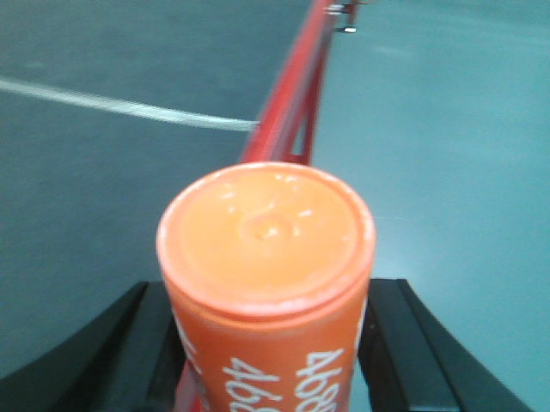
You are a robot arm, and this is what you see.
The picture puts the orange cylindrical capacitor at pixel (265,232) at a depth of 9.3 centimeters.
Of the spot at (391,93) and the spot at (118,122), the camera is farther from the spot at (391,93).
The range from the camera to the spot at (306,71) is 79.6 centimeters.
